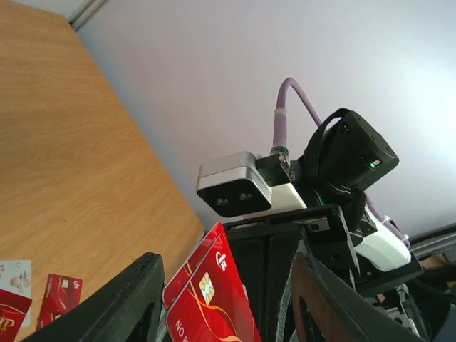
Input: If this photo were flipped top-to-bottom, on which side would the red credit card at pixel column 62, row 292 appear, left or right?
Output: left
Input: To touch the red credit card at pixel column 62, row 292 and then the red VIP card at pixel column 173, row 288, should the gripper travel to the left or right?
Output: right
